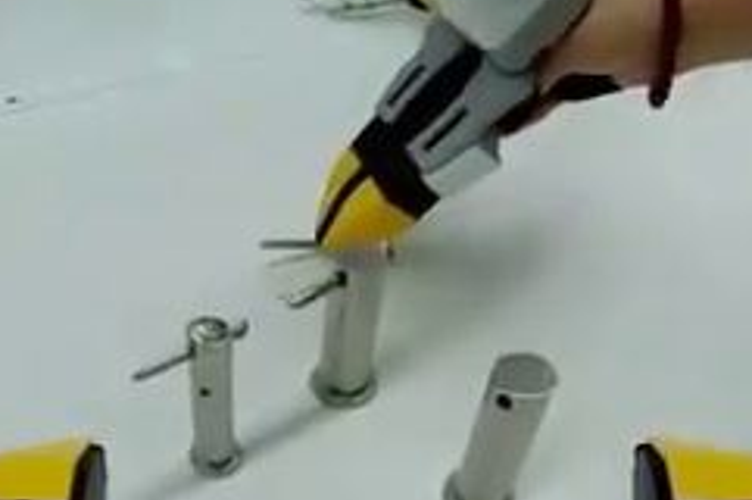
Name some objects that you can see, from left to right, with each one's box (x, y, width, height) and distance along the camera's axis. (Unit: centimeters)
metal cylinder: [187, 316, 56, 162]; 20.7 cm
metal cylinder: [309, 247, 78, 162]; 24.5 cm

